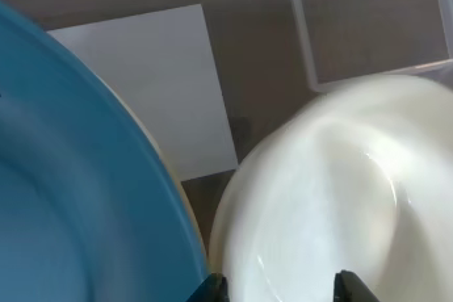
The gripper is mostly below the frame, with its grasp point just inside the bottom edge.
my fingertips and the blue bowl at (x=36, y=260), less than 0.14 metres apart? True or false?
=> True
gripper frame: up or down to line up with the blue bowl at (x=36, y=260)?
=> Down
